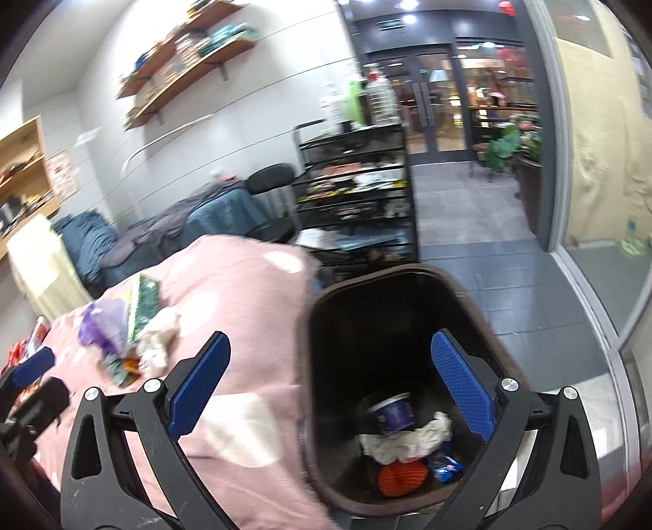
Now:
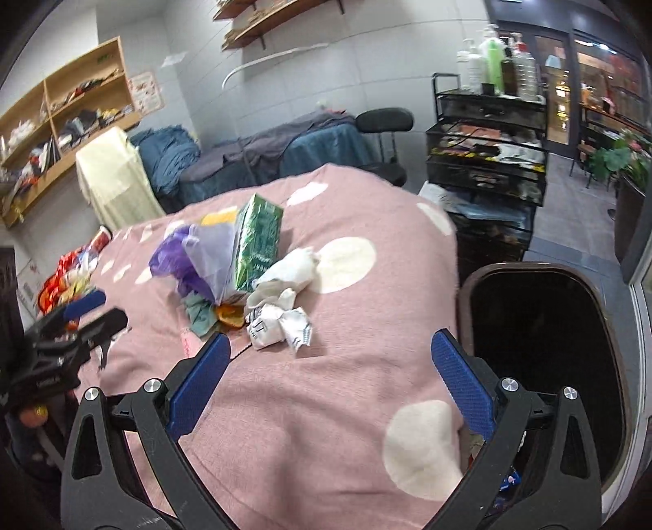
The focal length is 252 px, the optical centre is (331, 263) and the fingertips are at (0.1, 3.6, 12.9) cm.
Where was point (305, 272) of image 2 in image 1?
[168, 324]
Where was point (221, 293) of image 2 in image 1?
[124, 349]
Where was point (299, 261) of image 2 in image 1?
[164, 317]
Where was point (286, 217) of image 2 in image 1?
[166, 287]
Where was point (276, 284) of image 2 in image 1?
[150, 335]
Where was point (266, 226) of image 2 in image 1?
[148, 296]
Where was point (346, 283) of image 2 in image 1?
[197, 326]
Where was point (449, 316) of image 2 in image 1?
[284, 335]
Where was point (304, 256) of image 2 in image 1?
[169, 312]
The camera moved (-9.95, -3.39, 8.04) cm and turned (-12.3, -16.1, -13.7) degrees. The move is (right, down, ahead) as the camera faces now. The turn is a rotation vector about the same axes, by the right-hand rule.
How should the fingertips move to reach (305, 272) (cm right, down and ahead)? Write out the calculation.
Same point in image 1: (168, 324)
Lens distortion: too large to triangulate
Estimated depth ≈ 21.4 cm
Right of the camera = (x - centre x) * depth / focal length = (305 - 331) * 21.4 / 252 = -2.2 cm
Down from the camera = (y - centre y) * depth / focal length = (272 - 263) * 21.4 / 252 = 0.8 cm
Offset = (right, down, depth) - fingertips = (-2.2, 0.8, 21.4) - (0.1, 3.6, 12.9) = (-2.3, -2.8, 8.5) cm
If I closed now, would that point be between the fingertips? no
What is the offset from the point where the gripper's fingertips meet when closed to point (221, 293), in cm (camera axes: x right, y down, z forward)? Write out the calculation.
Same point in image 1: (124, 349)
Lens distortion: too large to triangulate
Estimated depth ≈ 22.4 cm
Right of the camera ≈ -10.5 cm
Down from the camera ≈ 2.9 cm
Offset = (right, down, depth) - fingertips = (-10.5, 2.9, 22.4) - (0.1, 3.6, 12.9) = (-10.6, -0.7, 9.5) cm
If I closed now, would that point be between the fingertips? no
